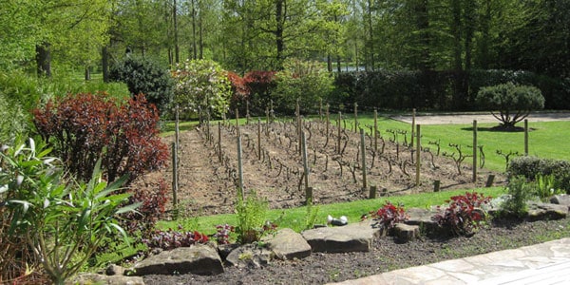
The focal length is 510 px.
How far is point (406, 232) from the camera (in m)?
5.14
